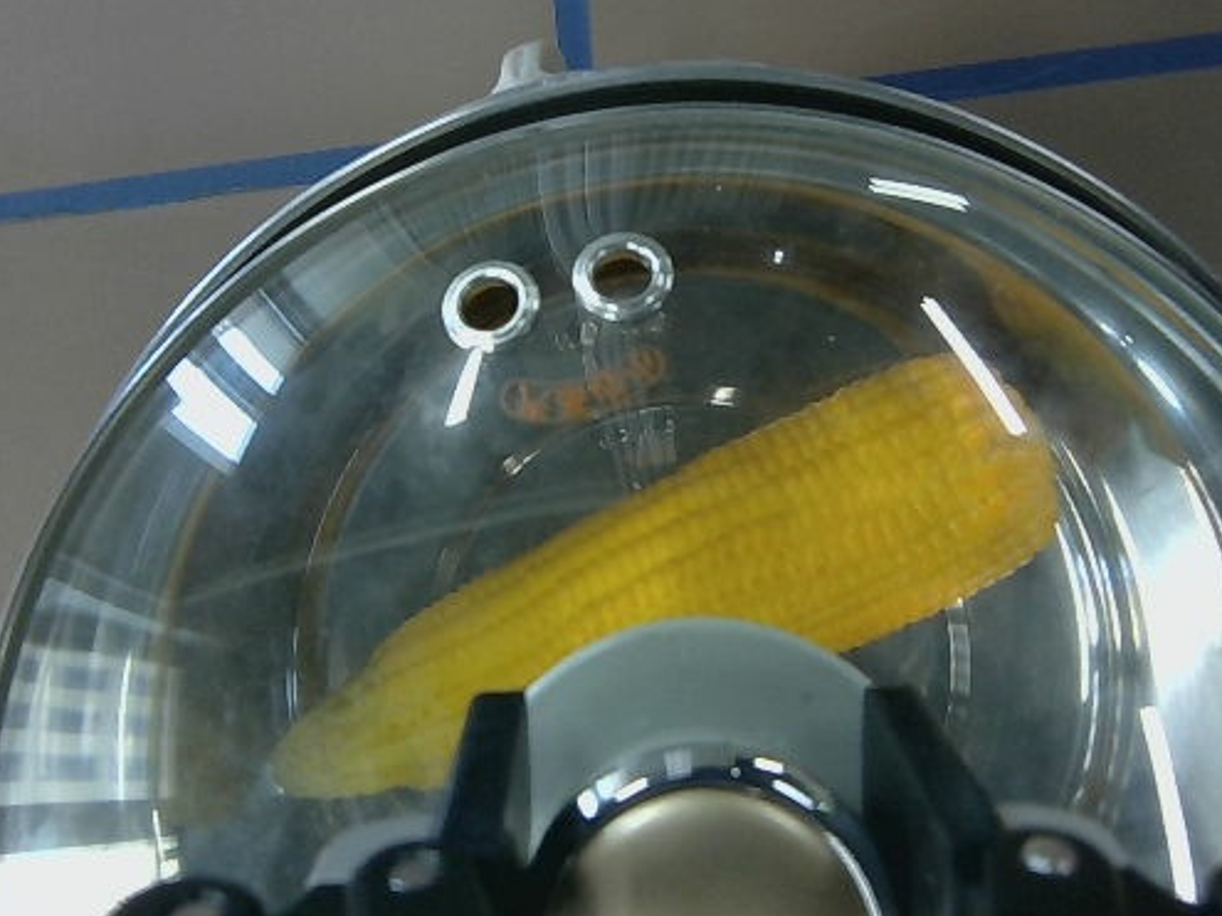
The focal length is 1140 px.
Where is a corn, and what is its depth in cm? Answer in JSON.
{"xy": [867, 509], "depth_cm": 23.0}
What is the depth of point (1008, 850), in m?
0.112
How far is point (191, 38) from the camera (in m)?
0.346
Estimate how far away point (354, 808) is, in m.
0.241
